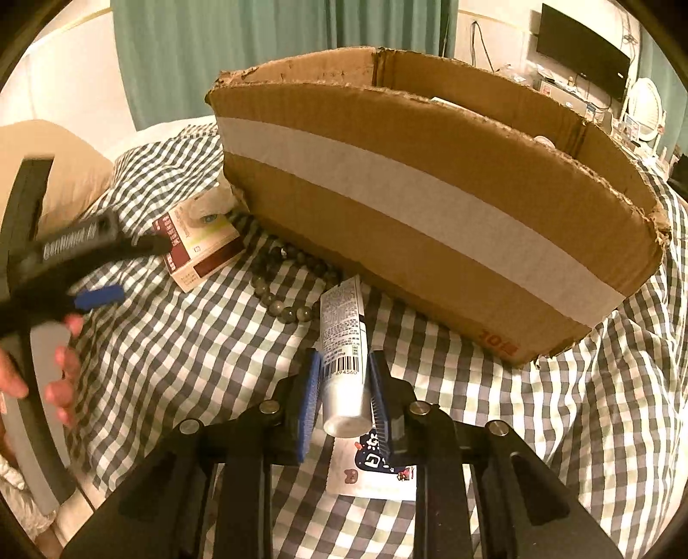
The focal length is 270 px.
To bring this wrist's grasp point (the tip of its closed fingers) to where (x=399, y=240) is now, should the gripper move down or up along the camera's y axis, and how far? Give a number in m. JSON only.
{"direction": "up", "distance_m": 0.061}

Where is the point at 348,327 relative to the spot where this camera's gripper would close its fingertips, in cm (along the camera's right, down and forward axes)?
(0.1, -1.8, 0.1)

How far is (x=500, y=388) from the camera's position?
0.513 ft

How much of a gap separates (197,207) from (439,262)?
0.229m

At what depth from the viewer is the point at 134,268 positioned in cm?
23.2

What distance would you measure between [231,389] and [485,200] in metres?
0.185

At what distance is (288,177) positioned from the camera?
0.141 metres

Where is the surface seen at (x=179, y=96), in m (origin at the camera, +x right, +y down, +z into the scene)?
(-0.668, -0.781, 0.708)

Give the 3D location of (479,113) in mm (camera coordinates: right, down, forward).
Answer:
(149, -194, 217)

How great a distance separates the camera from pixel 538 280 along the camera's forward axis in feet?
0.312

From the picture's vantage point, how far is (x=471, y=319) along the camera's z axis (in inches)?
5.59

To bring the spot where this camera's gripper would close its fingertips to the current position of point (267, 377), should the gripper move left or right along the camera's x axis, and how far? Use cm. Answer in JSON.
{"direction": "left", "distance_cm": 5.3}

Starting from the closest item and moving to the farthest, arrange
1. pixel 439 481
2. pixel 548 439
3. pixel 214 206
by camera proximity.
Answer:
pixel 439 481 → pixel 548 439 → pixel 214 206

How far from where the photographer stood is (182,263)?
198 millimetres

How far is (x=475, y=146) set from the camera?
7.5 cm

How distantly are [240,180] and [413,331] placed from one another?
0.167 meters

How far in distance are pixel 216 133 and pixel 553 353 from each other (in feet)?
1.909

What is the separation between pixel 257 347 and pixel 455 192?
0.527 feet

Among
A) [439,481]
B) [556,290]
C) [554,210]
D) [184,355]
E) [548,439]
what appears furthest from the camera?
[184,355]

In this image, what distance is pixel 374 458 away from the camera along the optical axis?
13.5 cm

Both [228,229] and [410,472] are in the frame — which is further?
[228,229]

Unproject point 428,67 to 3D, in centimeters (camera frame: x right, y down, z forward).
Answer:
(9.5, -24.8, 20.8)

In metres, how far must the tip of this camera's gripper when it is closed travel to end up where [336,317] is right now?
0.024

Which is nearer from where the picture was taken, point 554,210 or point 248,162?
point 554,210

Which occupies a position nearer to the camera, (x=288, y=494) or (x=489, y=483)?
(x=489, y=483)

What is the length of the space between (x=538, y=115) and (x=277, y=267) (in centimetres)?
31.2

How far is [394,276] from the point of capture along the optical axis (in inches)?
6.04
